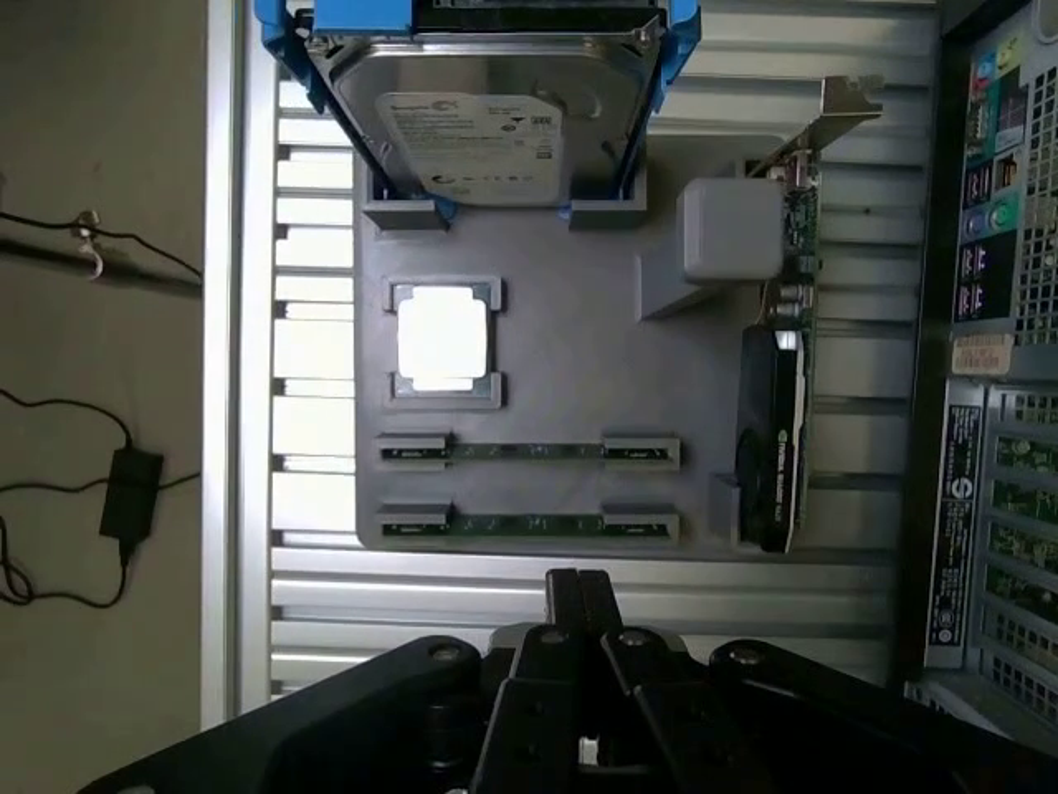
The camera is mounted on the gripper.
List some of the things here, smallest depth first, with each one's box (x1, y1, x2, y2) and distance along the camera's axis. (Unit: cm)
1. silver hard drive: [309, 18, 661, 207]; 21.7 cm
2. black graphics card: [736, 324, 805, 552]; 25.8 cm
3. gray plastic tray: [355, 136, 777, 557]; 32.4 cm
4. black power adapter: [99, 447, 164, 564]; 119.2 cm

